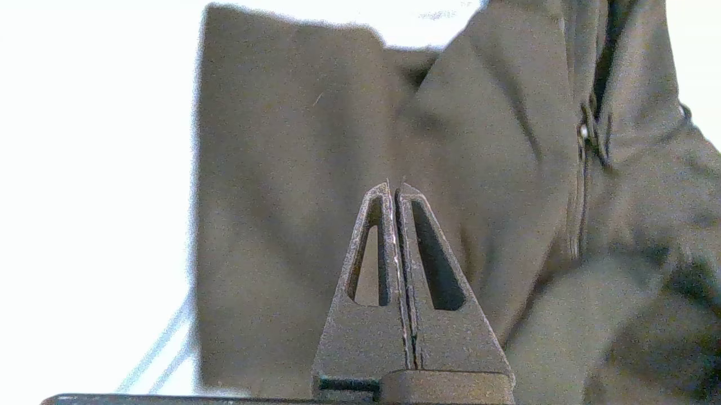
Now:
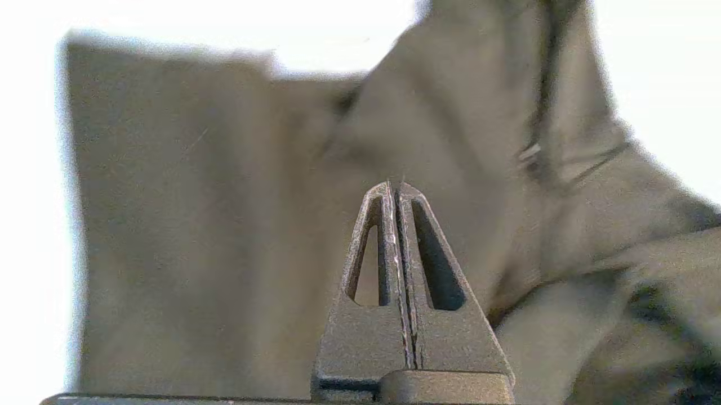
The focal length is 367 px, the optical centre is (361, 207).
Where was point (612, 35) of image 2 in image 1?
[677, 17]
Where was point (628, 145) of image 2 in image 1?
[683, 130]
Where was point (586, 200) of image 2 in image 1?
[633, 181]
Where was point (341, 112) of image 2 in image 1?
[412, 86]
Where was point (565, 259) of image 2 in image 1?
[608, 235]
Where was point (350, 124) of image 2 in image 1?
[423, 96]
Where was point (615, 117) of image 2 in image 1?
[671, 101]
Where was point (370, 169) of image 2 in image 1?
[438, 138]
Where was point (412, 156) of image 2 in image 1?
[477, 128]
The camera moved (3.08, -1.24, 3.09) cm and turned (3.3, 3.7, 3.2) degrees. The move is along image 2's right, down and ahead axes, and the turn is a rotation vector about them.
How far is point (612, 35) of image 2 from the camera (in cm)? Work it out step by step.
Match in image 1: (677, 17)
Lens distortion: small
Without the rotation = (677, 17) rotated by (-3.3, -3.7, -3.2) degrees = (621, 36)
Disparity in x = 621 - 612 = 9 px, too small to triangulate
Estimated depth ≈ 39.3 cm
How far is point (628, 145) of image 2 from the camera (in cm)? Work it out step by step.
Match in image 1: (683, 130)
Lens distortion: small
Without the rotation = (683, 130) rotated by (-3.3, -3.7, -3.2) degrees = (636, 139)
Disparity in x = 636 - 628 = 8 px, too small to triangulate
Estimated depth ≈ 35.9 cm
